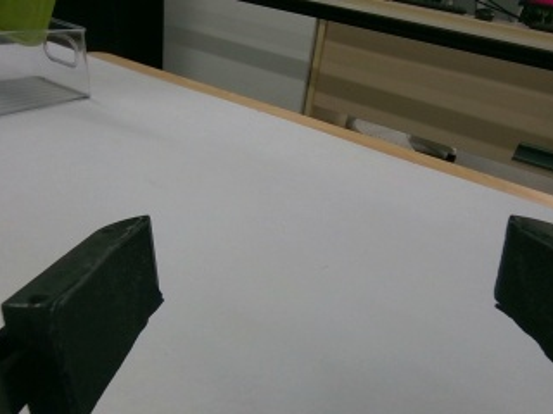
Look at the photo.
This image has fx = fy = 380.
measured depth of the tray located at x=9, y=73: 36.1 centimeters
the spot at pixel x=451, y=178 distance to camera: 38.4 centimeters
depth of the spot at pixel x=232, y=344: 18.5 centimeters
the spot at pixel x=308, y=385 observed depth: 17.2 centimeters
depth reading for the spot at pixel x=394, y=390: 17.4 centimeters
